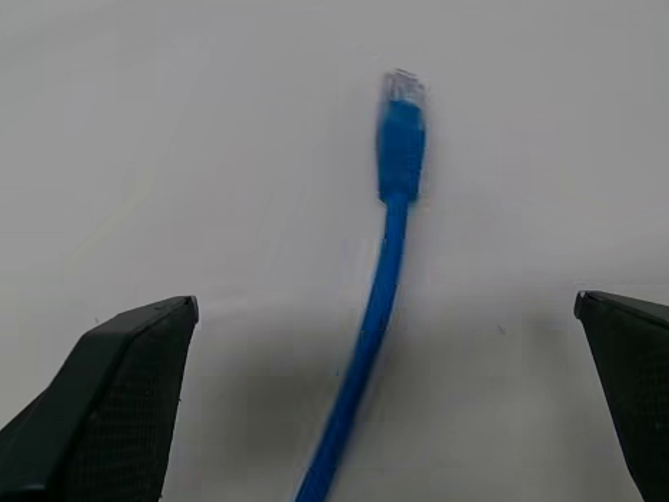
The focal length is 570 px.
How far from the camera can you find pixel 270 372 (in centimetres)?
12.8

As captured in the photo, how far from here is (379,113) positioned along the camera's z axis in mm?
172

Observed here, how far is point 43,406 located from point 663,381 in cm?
7.9

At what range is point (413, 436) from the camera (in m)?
0.12

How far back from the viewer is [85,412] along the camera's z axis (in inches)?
2.42

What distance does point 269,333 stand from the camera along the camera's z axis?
0.438 feet

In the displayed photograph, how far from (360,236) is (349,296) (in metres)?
0.02

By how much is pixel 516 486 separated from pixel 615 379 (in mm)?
41

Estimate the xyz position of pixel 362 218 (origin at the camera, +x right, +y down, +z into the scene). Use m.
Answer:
(0.008, -0.009, 0.153)

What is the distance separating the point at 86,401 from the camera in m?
0.06

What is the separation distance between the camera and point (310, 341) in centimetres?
13.3

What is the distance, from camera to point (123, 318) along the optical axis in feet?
0.28

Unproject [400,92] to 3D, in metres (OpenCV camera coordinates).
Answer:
(0.020, -0.047, 0.169)

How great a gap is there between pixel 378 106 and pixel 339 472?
10.9 centimetres

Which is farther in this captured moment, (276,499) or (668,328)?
(276,499)

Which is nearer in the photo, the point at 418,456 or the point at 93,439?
the point at 93,439

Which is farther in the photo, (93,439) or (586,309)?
(586,309)

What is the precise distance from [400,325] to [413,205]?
3.5 centimetres

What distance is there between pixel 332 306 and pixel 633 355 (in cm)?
7.1

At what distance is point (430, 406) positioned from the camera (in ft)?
0.42

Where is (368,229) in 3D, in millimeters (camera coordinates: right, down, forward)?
(9, -6, 151)
